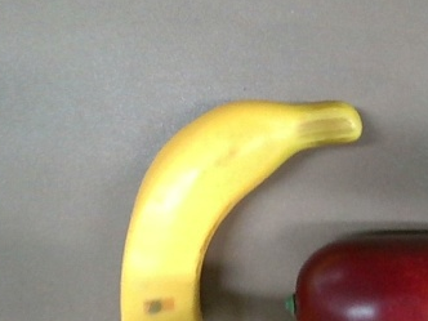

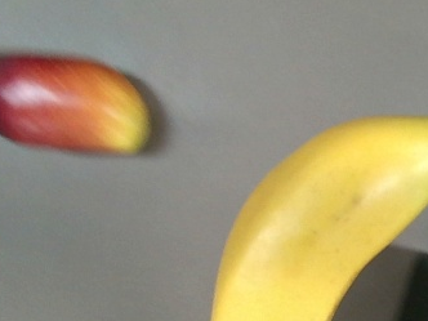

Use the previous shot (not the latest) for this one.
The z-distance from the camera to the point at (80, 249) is twenty-five centimetres.
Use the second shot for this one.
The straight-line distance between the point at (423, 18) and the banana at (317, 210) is twenty-nine centimetres.
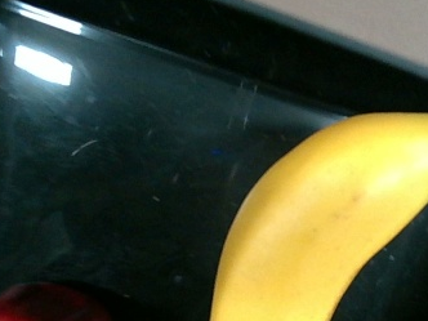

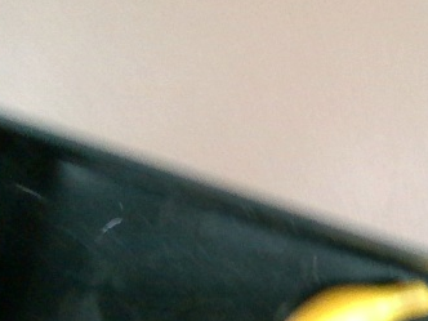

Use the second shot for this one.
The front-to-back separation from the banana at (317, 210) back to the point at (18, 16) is twenty-eight centimetres.
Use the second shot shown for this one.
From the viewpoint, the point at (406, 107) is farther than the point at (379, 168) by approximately twenty-four centimetres.
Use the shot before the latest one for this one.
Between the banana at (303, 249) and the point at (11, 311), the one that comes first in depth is the banana at (303, 249).
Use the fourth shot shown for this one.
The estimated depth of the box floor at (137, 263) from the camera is twenty-eight centimetres.
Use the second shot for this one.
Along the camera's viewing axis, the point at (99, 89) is thirty-five centimetres out.
